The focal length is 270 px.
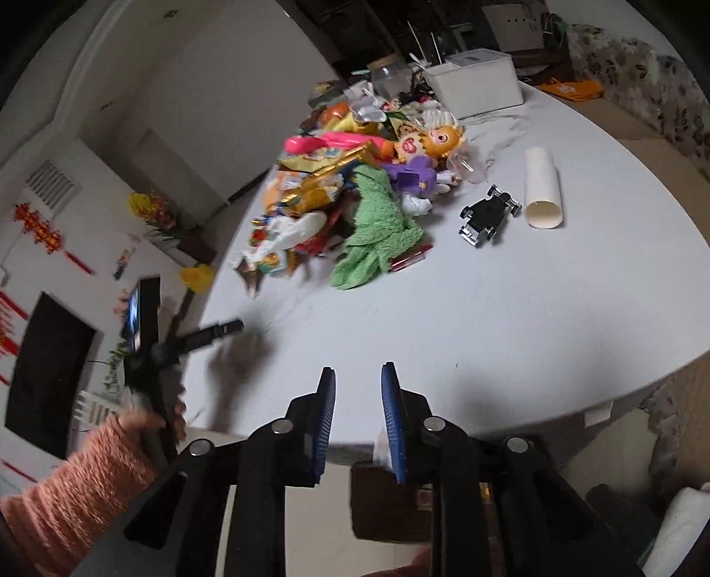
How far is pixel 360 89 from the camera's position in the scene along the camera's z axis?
0.557 metres

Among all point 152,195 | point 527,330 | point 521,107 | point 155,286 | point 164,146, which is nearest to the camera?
point 527,330

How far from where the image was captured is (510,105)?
348 millimetres

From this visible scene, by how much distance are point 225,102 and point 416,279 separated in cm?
366.9

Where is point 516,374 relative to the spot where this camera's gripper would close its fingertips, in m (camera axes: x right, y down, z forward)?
(0.118, 0.013, 0.047)

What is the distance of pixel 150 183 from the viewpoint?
301.2 centimetres

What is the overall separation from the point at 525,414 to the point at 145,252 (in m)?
3.101

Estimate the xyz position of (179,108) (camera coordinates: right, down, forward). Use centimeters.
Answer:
(-230.5, -259.2, 223.2)

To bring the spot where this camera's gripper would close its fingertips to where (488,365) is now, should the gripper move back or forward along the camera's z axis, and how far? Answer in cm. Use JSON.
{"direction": "forward", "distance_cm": 6.3}

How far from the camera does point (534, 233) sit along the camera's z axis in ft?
0.726

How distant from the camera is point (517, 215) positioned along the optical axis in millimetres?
241

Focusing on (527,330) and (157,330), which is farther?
(157,330)

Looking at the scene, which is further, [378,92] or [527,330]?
[378,92]

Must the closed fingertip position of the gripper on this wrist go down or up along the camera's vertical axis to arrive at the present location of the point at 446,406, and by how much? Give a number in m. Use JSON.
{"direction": "down", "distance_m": 0.039}

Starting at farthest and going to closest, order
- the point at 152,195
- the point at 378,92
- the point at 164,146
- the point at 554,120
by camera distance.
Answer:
1. the point at 164,146
2. the point at 152,195
3. the point at 378,92
4. the point at 554,120

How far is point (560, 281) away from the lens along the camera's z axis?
0.187m

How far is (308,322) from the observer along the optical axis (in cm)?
31.8

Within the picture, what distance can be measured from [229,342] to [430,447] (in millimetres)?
389

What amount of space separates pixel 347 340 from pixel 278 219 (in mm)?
161

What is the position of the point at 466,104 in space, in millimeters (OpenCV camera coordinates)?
(200, -376, 369)

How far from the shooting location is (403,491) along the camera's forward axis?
69.6 centimetres

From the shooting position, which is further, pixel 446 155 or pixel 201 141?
pixel 201 141

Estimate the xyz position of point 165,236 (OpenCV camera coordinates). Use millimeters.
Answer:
(-2092, -776, 2355)

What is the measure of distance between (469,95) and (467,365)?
471 mm

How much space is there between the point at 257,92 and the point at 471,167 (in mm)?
3407

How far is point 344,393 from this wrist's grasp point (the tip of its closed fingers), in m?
0.124

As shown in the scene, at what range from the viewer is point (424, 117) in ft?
1.182
